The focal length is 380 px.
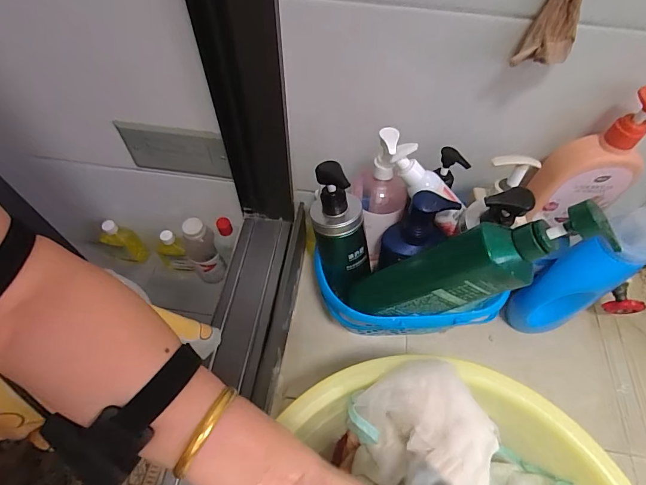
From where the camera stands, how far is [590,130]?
0.455 meters

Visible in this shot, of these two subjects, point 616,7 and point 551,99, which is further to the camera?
point 551,99

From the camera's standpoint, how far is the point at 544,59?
0.358 metres

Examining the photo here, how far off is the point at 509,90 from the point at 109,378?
0.463 meters

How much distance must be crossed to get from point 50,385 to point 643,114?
0.567 metres

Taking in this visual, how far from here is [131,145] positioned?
59.3 cm

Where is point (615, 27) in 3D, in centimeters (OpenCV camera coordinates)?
(27.5, -20.2, 36.0)

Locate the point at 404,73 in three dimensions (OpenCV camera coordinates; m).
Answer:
(0.099, -0.204, 0.463)

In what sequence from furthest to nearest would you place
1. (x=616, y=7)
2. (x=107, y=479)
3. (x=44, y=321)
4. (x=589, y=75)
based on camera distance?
(x=589, y=75) → (x=616, y=7) → (x=107, y=479) → (x=44, y=321)

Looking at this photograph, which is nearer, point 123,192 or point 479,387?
point 479,387

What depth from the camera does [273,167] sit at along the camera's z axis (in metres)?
0.597

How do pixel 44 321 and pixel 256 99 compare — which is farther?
pixel 256 99

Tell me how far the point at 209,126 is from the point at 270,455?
0.436 meters

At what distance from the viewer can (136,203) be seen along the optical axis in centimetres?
73.4

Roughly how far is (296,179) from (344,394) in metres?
0.346

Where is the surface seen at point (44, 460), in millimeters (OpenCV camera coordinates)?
(-483, 377, 665)

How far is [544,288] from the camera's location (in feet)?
1.623

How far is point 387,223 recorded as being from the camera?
493 mm

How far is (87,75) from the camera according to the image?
1.632ft

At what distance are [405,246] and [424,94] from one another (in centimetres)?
18.8

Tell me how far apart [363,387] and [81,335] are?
0.834 feet

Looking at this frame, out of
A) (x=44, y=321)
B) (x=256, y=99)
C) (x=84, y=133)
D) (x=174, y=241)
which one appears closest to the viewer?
(x=44, y=321)

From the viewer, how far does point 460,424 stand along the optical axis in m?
0.359
